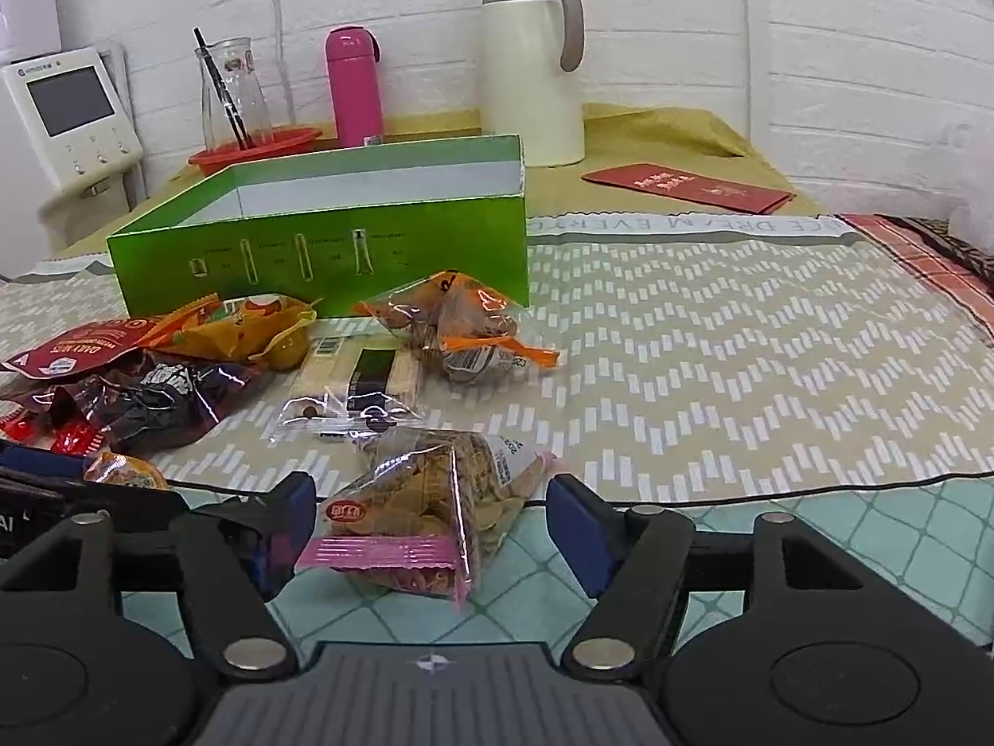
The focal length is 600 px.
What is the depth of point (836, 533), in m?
0.166
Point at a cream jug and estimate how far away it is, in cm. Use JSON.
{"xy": [532, 66], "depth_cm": 64.6}
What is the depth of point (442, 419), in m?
0.261
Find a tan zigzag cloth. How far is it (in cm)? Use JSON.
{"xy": [711, 361], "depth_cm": 27.5}
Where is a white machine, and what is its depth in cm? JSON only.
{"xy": [58, 130], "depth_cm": 70.6}
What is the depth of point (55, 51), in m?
0.737
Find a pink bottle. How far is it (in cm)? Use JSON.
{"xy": [354, 86], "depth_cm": 72.4}
